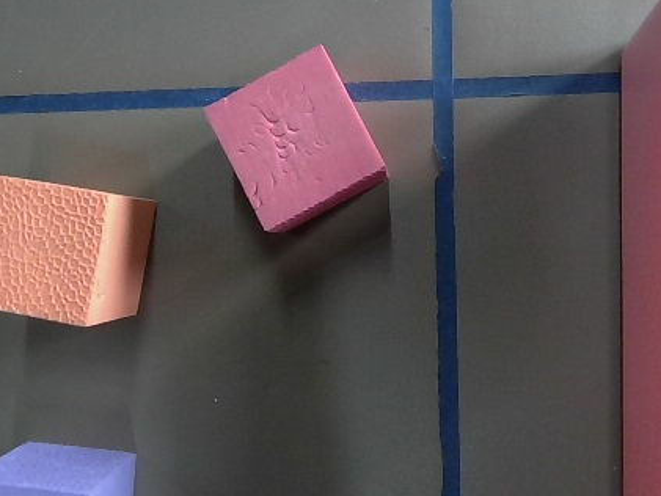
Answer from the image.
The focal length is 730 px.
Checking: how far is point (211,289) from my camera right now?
The distance between the lens and point (211,289) is 37.8 cm.
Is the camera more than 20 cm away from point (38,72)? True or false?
True.
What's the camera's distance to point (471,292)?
Seen from the camera, point (471,292) lies at a depth of 36.5 cm.
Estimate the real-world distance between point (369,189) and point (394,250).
In the real scene, point (369,189) and point (394,250) are separated by 3.4 cm, point to point.
